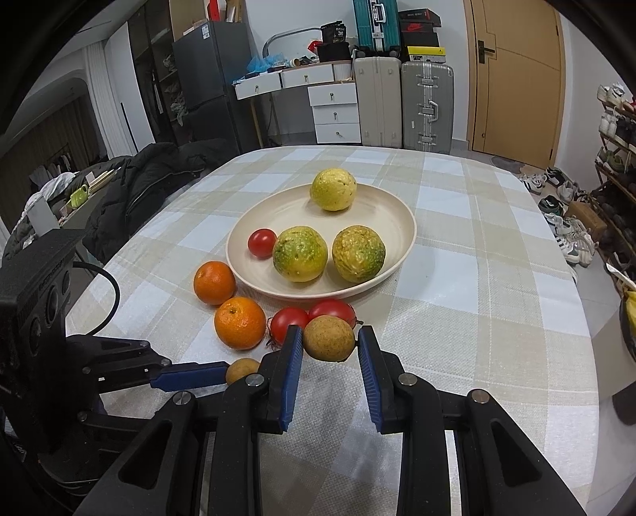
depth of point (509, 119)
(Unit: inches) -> I'd say 58.7 in.
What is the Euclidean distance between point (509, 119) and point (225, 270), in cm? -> Somewhere around 268.9 cm.
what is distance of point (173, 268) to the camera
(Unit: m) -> Approximately 0.288 m.
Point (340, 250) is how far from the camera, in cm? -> I'd estimate 21.9 cm.
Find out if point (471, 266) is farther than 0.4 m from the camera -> no
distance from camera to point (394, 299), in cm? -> Roughly 21.1 cm.
